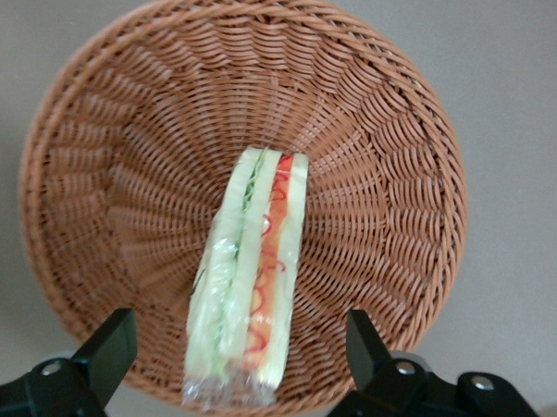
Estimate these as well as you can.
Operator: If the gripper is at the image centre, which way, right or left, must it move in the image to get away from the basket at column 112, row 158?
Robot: right
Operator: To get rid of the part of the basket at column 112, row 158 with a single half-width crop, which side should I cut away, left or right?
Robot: left
